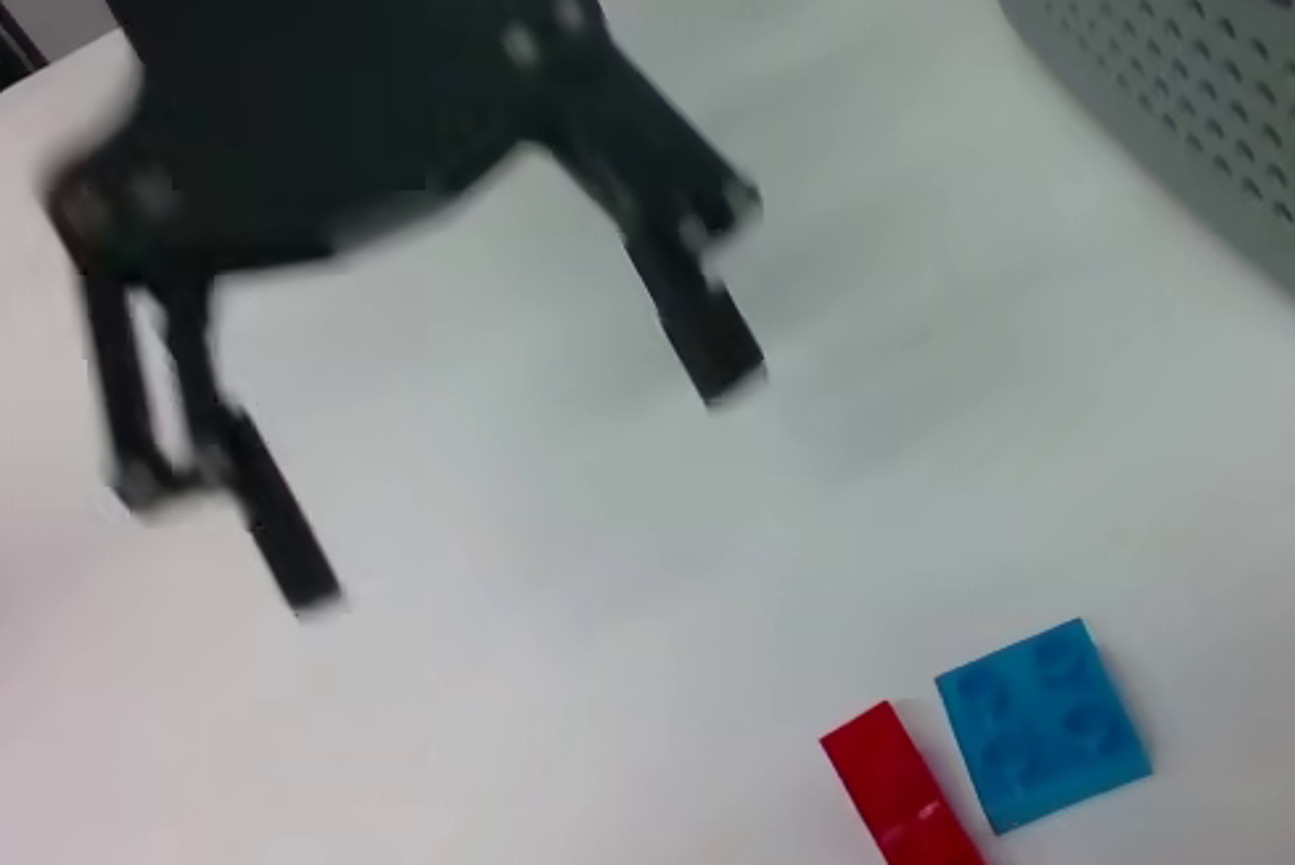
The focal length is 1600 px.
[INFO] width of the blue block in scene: 0.031 meters
